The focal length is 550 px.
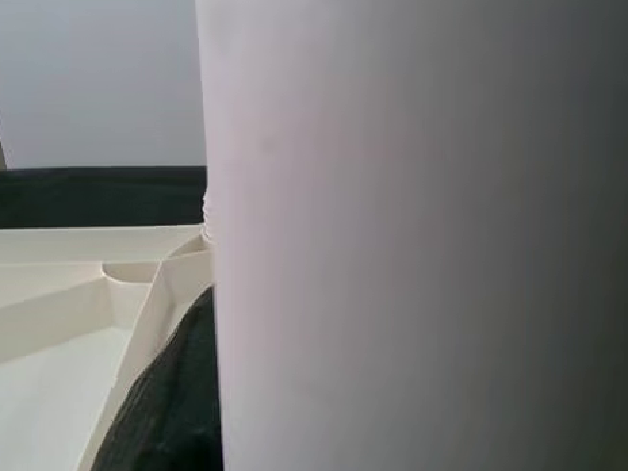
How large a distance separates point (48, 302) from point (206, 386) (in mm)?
273

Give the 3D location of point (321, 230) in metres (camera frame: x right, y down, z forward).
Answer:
(0.001, -0.001, 0.057)

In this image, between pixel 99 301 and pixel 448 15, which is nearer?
pixel 448 15

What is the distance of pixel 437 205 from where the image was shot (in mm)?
52

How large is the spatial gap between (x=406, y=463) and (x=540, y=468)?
15 millimetres

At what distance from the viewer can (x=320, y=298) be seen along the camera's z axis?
0.193ft

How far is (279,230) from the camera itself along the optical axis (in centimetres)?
5.9

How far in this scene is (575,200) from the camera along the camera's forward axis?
0.050 metres

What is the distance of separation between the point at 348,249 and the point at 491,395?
0.071 ft

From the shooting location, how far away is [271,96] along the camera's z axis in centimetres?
5.6

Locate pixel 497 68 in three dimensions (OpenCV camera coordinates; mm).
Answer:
(16, -15, 47)

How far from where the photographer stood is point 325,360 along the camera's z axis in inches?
2.38

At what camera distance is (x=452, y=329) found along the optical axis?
56mm

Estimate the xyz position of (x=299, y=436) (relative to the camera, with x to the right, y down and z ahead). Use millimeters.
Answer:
(-2, 23, 65)

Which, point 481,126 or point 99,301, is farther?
point 99,301

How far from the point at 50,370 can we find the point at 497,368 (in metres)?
0.289

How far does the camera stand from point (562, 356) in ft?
0.183

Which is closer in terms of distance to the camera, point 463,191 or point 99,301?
point 463,191

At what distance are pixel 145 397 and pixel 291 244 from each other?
0.093 ft

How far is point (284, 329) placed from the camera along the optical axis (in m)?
0.062

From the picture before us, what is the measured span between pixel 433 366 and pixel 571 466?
0.070ft
